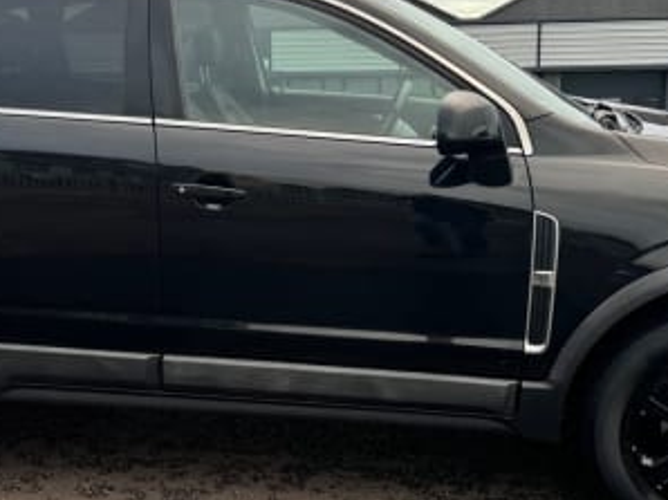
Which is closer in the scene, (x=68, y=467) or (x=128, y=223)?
(x=128, y=223)

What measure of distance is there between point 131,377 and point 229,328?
393 mm

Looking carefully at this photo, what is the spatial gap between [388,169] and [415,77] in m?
0.35

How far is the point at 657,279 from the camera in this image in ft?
9.96

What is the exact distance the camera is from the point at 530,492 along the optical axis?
11.9ft

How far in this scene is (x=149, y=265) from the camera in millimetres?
3215

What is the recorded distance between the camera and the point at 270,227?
3137 millimetres

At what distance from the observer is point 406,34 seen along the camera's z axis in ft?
10.5

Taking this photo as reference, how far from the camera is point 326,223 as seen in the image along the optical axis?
10.2ft

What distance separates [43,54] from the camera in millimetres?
3313

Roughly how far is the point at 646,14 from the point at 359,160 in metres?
35.8

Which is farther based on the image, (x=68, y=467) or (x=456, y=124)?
(x=68, y=467)

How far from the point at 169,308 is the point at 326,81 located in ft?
3.08

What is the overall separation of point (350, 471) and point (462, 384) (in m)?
0.80

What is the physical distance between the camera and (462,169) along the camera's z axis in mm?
3063

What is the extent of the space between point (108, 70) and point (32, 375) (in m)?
1.08

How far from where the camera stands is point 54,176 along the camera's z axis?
10.5 feet

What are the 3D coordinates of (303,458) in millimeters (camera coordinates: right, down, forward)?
(-122, 809, 3895)

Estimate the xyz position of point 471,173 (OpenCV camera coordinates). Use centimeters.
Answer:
(42, -23, 306)

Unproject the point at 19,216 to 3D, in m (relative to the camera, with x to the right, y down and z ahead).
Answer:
(-1.04, -0.11, 3.24)

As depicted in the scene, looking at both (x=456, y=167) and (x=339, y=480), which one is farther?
(x=339, y=480)
